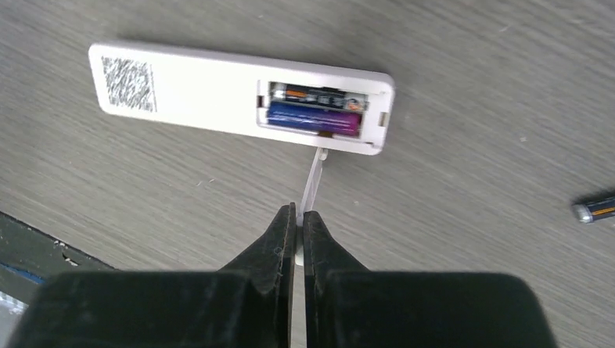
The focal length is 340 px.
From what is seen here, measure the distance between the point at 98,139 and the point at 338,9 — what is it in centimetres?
16.8

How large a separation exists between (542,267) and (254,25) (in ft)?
0.683

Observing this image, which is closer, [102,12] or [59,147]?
[102,12]

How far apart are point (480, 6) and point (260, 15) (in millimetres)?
98

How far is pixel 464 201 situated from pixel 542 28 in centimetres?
8.9

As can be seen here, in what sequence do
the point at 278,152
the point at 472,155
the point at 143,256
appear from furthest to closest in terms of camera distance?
the point at 143,256 > the point at 278,152 > the point at 472,155

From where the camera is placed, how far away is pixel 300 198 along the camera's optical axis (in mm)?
206

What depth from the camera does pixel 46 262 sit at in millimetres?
286

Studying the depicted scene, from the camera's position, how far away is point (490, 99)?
0.523ft

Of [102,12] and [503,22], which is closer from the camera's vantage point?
[503,22]

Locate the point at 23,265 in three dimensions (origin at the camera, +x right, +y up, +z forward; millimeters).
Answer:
(-250, -81, 293)

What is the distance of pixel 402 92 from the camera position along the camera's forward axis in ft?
0.543

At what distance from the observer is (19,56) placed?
7.81 inches

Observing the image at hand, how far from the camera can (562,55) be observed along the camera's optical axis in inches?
5.72

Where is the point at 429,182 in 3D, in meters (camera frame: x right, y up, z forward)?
(0.066, -0.005, 0.185)

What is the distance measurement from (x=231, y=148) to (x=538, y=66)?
0.521 ft

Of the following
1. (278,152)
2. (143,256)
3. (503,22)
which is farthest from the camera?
(143,256)

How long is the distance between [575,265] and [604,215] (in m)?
0.042

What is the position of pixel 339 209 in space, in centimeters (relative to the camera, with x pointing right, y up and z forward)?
(1.9, -2.1, 20.4)

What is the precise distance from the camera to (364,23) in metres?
0.155

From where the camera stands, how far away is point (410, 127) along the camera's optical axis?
17.3 cm

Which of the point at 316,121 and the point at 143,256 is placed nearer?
the point at 316,121

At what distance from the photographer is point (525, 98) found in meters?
0.156
